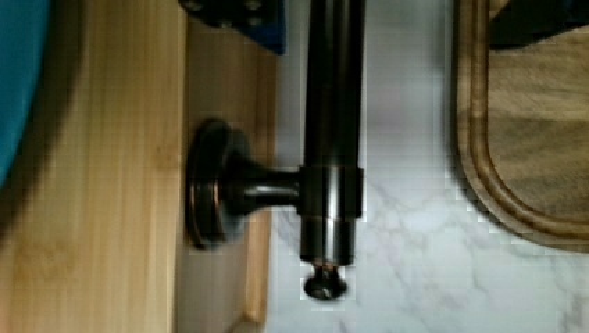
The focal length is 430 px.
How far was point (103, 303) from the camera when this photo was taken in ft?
0.415

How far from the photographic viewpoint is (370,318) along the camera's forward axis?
0.243m

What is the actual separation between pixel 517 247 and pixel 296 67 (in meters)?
0.158

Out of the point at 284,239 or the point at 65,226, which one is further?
the point at 284,239

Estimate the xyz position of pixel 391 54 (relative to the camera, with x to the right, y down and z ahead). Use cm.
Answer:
(5.2, -6.1, 24.6)

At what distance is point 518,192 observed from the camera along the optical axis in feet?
0.717

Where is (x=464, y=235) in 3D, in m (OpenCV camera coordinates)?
(0.090, 0.040, 0.236)

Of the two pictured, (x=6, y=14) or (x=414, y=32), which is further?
(x=414, y=32)

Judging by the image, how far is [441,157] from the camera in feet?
0.785

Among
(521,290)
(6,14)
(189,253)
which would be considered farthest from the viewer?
(521,290)

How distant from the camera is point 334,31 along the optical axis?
0.156 m

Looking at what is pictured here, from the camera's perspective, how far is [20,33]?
111 mm

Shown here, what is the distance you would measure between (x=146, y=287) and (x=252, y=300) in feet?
0.382

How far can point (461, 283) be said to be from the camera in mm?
235

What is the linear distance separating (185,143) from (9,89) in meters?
0.046

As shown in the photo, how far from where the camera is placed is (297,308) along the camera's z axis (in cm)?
25.0

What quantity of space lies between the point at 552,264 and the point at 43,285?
23.3 cm

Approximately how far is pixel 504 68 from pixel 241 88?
136 mm

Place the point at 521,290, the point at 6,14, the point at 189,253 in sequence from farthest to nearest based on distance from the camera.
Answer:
1. the point at 521,290
2. the point at 189,253
3. the point at 6,14

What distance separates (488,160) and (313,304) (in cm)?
12.5

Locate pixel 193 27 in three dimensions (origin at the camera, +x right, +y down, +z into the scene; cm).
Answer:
(-3.3, -4.2, 13.2)

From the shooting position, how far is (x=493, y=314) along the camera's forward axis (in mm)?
232
